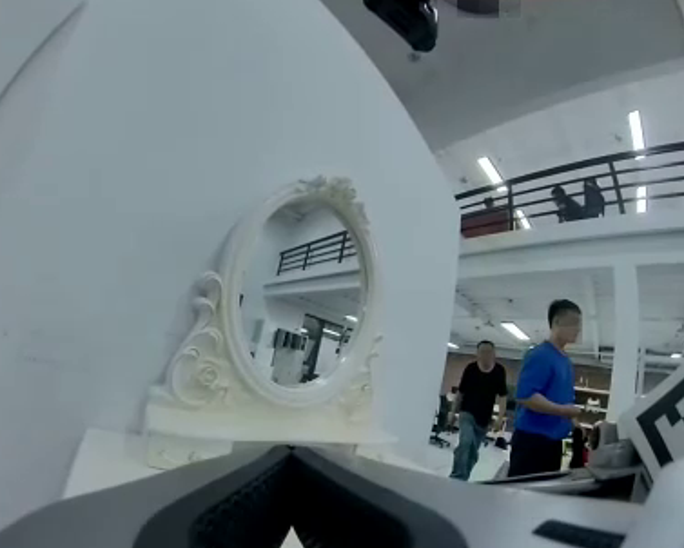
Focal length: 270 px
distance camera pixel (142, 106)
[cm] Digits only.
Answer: 55.1
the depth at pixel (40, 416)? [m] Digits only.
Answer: 0.318
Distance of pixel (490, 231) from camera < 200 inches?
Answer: Yes
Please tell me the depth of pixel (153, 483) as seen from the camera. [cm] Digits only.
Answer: 5.5
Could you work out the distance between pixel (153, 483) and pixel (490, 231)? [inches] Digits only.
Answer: 170.5
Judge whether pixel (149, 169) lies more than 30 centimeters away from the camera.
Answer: Yes
